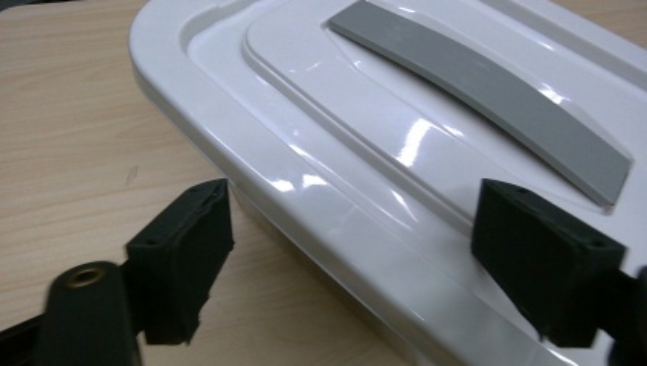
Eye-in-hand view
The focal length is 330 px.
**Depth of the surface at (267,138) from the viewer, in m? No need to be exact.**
0.10 m, roughly.

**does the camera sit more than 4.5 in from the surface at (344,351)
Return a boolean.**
True

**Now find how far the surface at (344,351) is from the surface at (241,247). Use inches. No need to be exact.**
Around 4 in.

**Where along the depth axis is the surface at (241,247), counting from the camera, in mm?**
224 mm from the camera.

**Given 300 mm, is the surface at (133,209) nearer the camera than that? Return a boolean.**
True

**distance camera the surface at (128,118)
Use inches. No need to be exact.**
Close to 10 in.

